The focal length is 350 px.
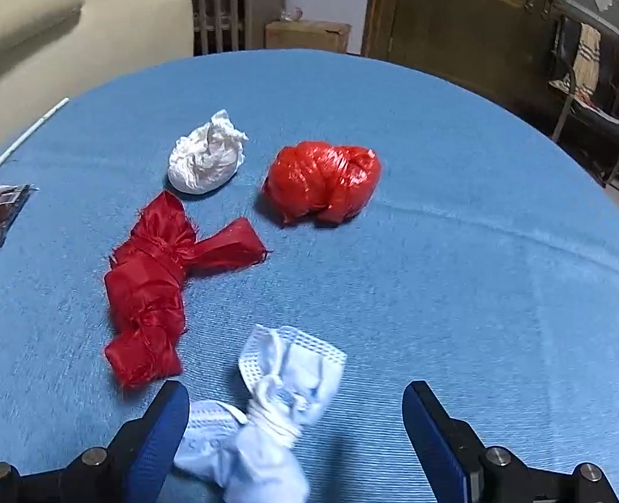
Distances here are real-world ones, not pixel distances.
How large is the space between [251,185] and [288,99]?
18.0 centimetres

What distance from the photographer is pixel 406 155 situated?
317 mm

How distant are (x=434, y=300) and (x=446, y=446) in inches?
5.31

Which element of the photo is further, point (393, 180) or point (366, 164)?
point (393, 180)

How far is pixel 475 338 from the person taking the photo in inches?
7.30

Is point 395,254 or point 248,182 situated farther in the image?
point 248,182

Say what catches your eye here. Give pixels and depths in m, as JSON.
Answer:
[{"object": "blue tablecloth", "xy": [464, 274], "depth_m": 0.219}, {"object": "pale blue knotted bag", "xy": [262, 427], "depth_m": 0.120}, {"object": "red bag", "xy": [322, 183], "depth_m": 0.219}]

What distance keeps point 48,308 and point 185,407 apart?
14.4 cm

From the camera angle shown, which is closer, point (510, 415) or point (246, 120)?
point (510, 415)

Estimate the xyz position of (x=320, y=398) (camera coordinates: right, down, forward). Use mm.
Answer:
(5, 59, 133)

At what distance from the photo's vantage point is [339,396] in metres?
0.16

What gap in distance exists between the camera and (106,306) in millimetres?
182

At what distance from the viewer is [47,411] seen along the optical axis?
0.436 feet

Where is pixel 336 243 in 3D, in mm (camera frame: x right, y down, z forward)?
(17, -5, 228)

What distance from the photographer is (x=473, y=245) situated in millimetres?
240

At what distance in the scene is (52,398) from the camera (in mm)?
138

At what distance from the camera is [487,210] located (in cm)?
27.2

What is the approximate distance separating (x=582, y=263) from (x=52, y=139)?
58.2 cm
